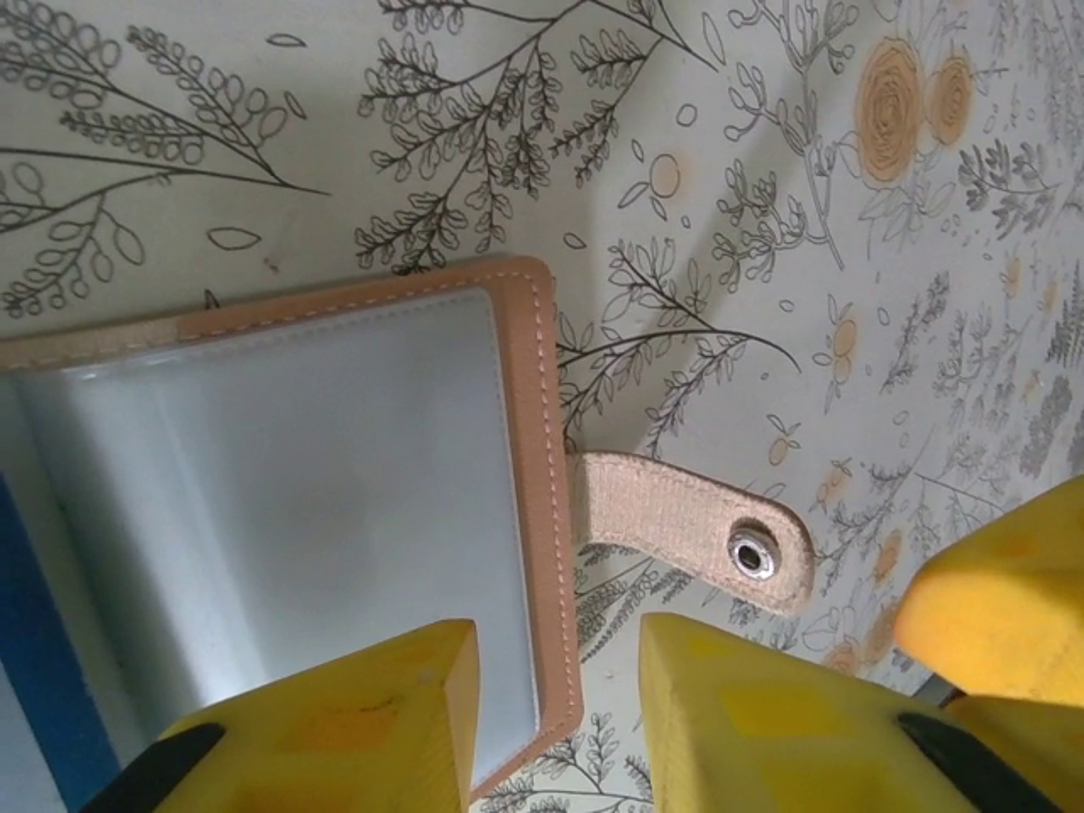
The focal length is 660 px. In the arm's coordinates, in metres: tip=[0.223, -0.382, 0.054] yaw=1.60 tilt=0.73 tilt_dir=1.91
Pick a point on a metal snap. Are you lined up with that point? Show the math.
Metal snap: pixel (749, 549)
Where the gripper would land, going straight down: (464, 584)
Gap right in the image ≈ 0.043 m
Gap up in the image ≈ 0.002 m
Image right, in the arm's axes = (cos(yaw), sin(yaw)) = (cos(1.60), sin(1.60)) = (-0.029, 1.000)
Image up, in the arm's axes = (-sin(yaw), cos(yaw)) = (-1.000, -0.029)
Move = gap right × image right + gap up × image up = 0.043 × (-0.029, 1.000) + 0.002 × (-1.000, -0.029) = (-0.003, 0.043) m
Goal = tip + move = (0.223, -0.382) + (-0.003, 0.043) = (0.220, -0.339) m
Length of the move = √((-0.003)² + 0.043²) = 0.043 m
Lined up (within 0.02 m)? 0.043 ≥ 0.02, so no
